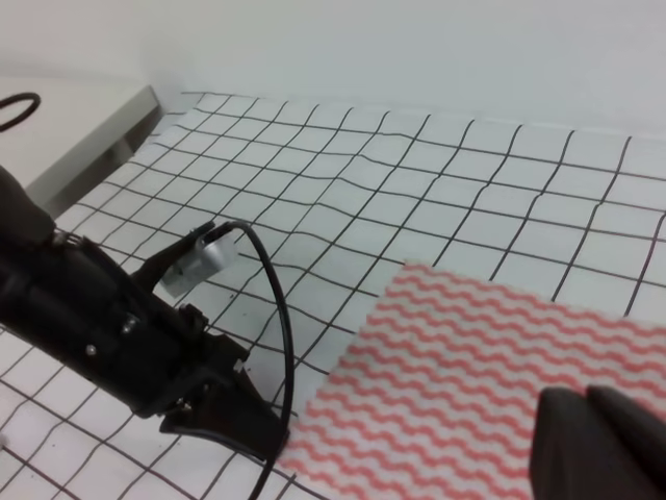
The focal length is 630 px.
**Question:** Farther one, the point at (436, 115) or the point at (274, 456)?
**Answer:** the point at (436, 115)

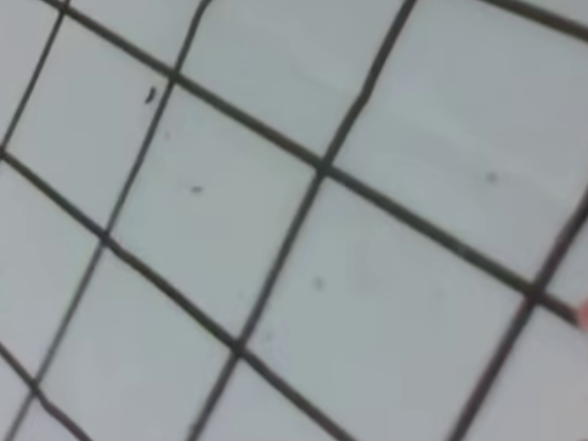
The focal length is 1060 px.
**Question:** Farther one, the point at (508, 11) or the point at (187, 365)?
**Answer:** the point at (187, 365)

